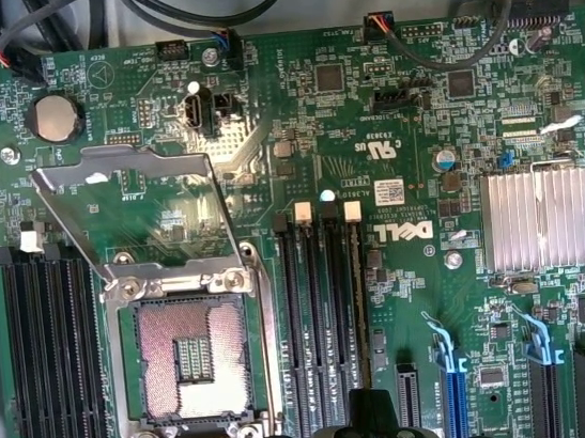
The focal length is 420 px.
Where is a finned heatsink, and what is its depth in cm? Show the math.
Location: (536, 212)
Edge pixels: (534, 171), (541, 267)
Span in the image = √((541 − 534)² + (267 − 171)²) = 96 px
Real span ≈ 4.2 cm
Distance = focal length × real span / span in the image = 420 × 4.2 / 96 = 18.4 cm
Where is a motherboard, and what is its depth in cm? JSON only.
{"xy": [253, 228], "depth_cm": 19.2}
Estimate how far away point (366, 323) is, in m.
0.192
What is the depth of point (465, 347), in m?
0.194
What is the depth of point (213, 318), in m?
0.192
